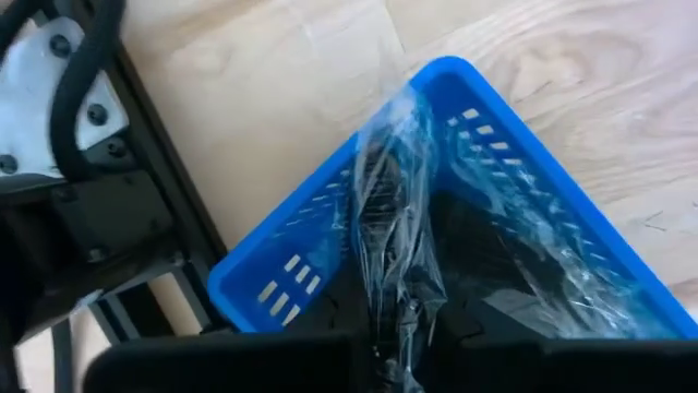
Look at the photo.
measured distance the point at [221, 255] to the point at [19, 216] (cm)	7.8
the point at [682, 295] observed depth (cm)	14.8
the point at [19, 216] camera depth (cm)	9.8
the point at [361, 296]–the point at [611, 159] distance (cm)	12.5
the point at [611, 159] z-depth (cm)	13.9
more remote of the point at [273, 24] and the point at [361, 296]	point at [273, 24]
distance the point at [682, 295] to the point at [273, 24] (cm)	20.6
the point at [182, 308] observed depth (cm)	18.1
